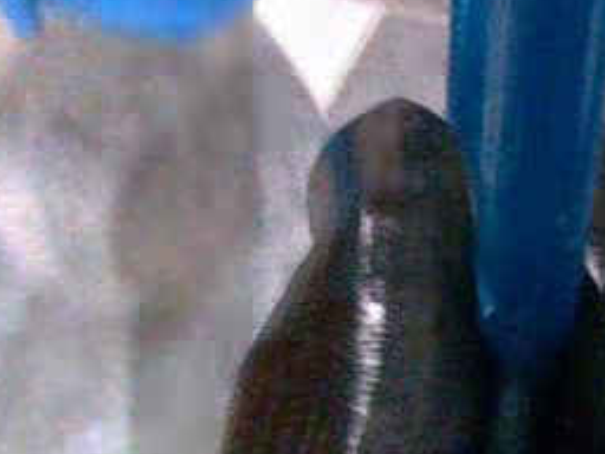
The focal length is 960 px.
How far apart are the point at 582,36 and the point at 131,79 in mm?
694

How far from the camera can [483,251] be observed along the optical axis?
67 millimetres

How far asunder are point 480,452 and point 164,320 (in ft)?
2.129

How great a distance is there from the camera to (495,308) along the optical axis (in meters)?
0.067

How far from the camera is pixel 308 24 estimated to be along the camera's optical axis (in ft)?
2.401

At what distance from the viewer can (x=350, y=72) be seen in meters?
0.725

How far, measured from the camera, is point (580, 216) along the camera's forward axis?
0.205 ft

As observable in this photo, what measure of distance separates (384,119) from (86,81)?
675mm

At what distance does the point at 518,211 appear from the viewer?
0.063 m

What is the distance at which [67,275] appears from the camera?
0.711 m

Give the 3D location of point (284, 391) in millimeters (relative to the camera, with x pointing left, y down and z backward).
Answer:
(1, 10, -63)

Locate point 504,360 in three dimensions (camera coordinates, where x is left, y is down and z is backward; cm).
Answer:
(-1.5, 0.9, -6.9)

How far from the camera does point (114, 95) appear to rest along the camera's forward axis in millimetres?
727

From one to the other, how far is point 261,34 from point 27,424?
324 millimetres

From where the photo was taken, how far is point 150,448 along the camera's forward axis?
0.691m

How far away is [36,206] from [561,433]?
0.684 metres

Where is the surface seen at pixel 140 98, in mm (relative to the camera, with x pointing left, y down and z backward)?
(120, -98, -726)
